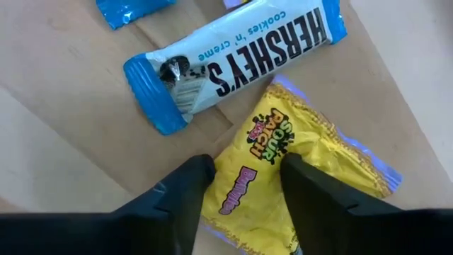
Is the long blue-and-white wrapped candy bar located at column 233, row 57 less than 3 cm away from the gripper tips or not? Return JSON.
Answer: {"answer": false}
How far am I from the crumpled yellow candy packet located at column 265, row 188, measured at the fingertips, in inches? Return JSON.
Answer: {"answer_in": 0.6}
